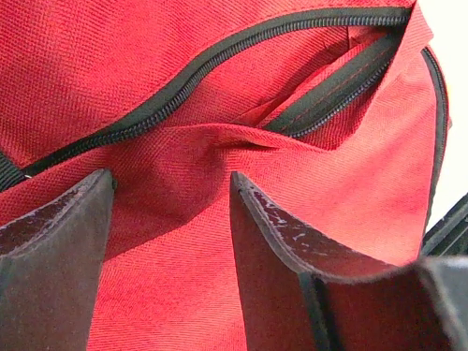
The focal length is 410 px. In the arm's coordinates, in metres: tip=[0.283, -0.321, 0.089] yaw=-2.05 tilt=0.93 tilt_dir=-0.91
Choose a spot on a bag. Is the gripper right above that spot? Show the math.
Bag: at (36, 45)
Where the gripper would land: (159, 176)
Gap right in the image ≈ -0.046 m
Gap up in the image ≈ 0.046 m
Image right, in the arm's axes = (cos(yaw), sin(yaw)) = (cos(-2.05), sin(-2.05)) = (-0.461, -0.887)
Image up, in the arm's axes = (-sin(yaw), cos(yaw)) = (0.887, -0.461)
Move = gap right * image right + gap up * image up = -0.046 * (-0.461, -0.887) + 0.046 * (0.887, -0.461) = (0.062, 0.020) m
Target = tip + move = (0.283, -0.321) + (0.062, 0.020) = (0.345, -0.301) m
Length of the move = sqrt(0.062^2 + 0.020^2) = 0.065 m
Lined up (within 0.02 m)? 0.065 >= 0.02, so no
